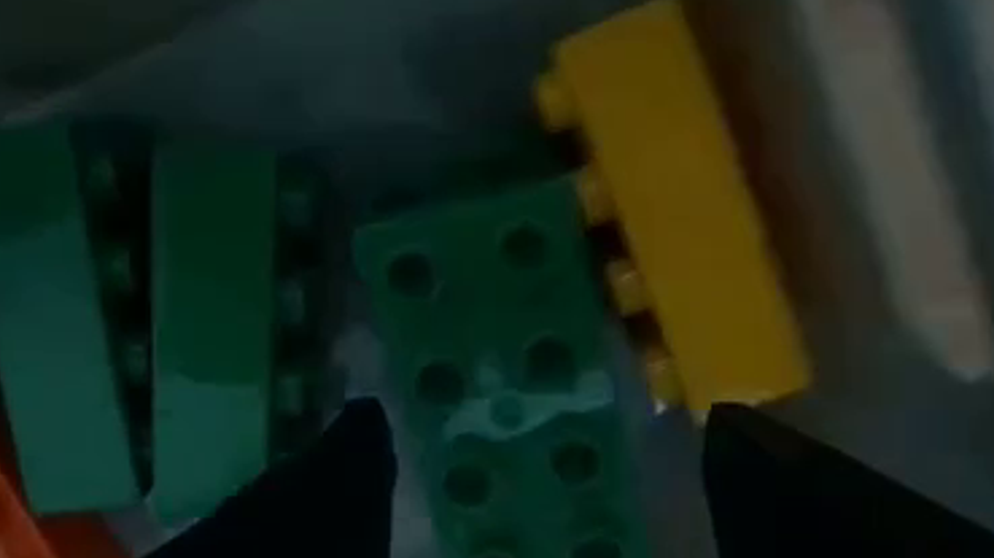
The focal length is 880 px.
Operator: how far is the hand from the yellow brick at (626, 87) at the finger tips
a) 2 centimeters
b) 8 centimeters
c) 4 centimeters
d) 5 centimeters
Robot: d
Operator: What is the two-direction offset between the gripper axis and the green brick at (488, 314) in centimeters? Round it.
Robot: left 1 centimeter and up 1 centimeter
Operator: In the approach direction, what's the distance between the fingertips and the green brick at (488, 314) in centimeters? Round it.
Robot: 2 centimeters
